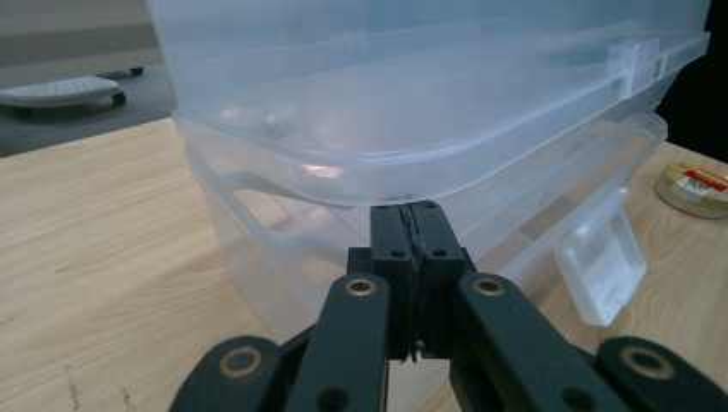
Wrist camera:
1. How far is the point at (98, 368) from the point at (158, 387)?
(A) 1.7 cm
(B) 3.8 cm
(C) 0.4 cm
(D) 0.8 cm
B
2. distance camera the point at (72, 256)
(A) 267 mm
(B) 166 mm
A
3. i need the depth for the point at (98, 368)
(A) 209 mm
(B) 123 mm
A
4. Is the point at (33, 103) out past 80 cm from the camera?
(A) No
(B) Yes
B
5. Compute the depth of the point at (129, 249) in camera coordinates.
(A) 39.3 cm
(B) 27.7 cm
B
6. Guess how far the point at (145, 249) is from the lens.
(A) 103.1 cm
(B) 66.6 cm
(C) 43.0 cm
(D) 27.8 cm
D
